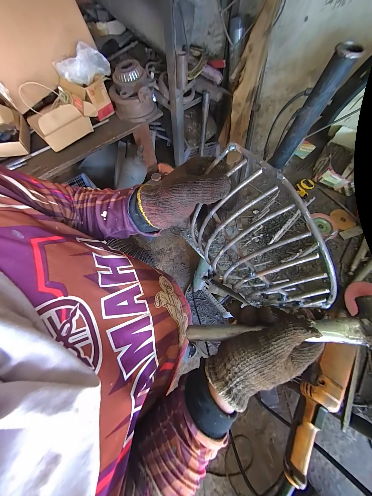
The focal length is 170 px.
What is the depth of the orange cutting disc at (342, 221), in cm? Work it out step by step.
Edges: (337, 209), (347, 229)
Real size ≈ 7.1 cm
Apparent size = √((347 − 337)² + (229 − 209)²) = 22 px
Depth = focal length × real size / apparent size = 170 × 7.1 / 22 = 54.9 cm
